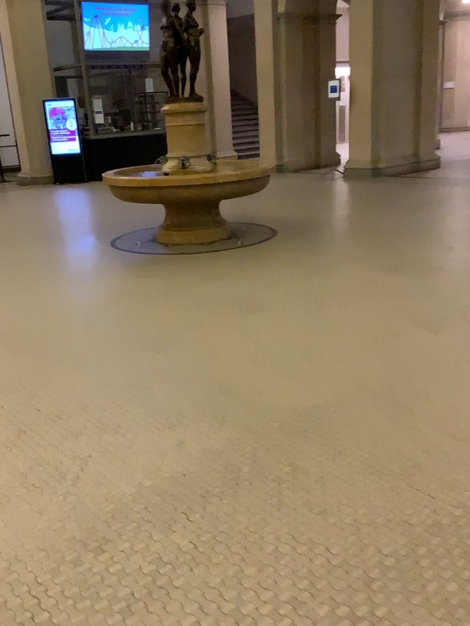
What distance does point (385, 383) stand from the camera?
135 inches

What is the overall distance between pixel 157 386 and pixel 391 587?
6.06ft

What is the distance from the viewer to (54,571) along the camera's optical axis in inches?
83.4

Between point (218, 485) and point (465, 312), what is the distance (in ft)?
8.34

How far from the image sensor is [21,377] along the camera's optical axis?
12.3 feet

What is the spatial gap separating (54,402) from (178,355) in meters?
0.84

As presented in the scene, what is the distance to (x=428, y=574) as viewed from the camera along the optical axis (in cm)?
203

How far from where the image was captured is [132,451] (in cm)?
286

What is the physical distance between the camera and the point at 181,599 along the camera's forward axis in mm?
1976

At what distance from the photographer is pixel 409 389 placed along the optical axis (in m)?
3.34

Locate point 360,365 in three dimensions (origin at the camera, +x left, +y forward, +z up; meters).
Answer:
(-0.70, 3.68, -0.29)

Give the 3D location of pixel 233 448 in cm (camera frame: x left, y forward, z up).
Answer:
(0, 285, -59)

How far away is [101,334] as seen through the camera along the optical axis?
4.42m

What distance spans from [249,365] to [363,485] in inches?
53.6

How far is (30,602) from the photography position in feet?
6.53

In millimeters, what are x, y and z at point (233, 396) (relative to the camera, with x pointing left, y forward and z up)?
(5, 3375, -429)
